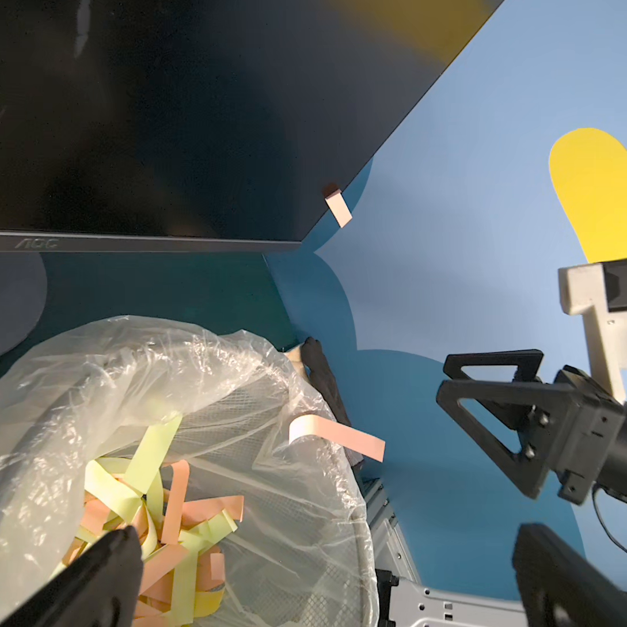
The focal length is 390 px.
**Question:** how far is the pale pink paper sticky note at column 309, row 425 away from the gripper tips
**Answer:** 18.9 cm.

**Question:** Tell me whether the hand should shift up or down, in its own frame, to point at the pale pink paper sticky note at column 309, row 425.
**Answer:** Down.

